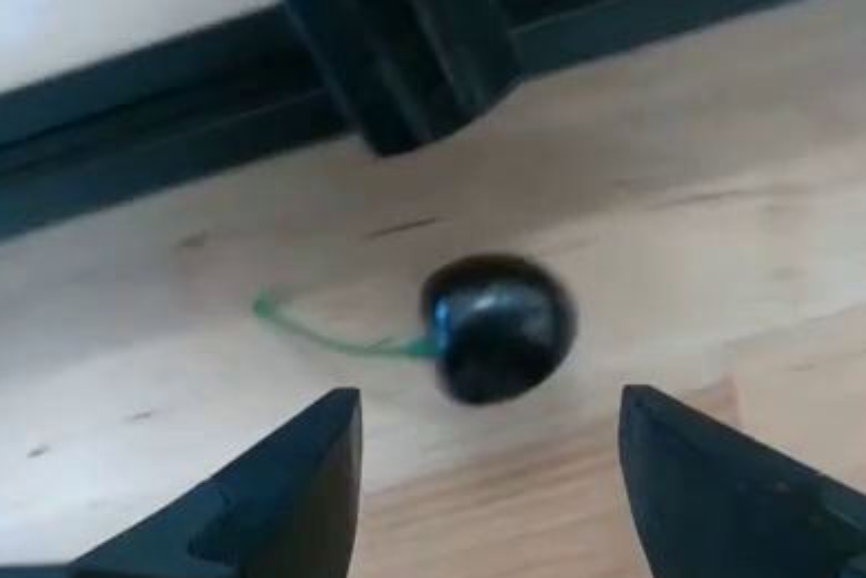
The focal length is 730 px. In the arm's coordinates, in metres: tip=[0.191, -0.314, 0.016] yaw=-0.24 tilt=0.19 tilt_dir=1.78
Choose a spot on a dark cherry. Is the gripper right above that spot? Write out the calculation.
Dark cherry: at (496, 327)
Where the gripper would land: (501, 400)
Offset right in the image ≈ -0.001 m
Offset up in the image ≈ 0.013 m
Image right, in the arm's axes = (cos(yaw), sin(yaw)) = (cos(-0.24), sin(-0.24)) = (0.971, -0.238)
Image up, in the arm's axes = (-sin(yaw), cos(yaw)) = (0.238, 0.971)
Move = offset right × image right + offset up × image up = -0.001 × (0.971, -0.238) + 0.013 × (0.238, 0.971) = (0.002, 0.013) m
Goal = tip + move = (0.191, -0.314) + (0.002, 0.013) = (0.193, -0.301) m
Distance to move = √(0.002² + 0.013²) = 0.013 m
Lined up (within 0.02 m)? 0.013 < 0.02, so yes
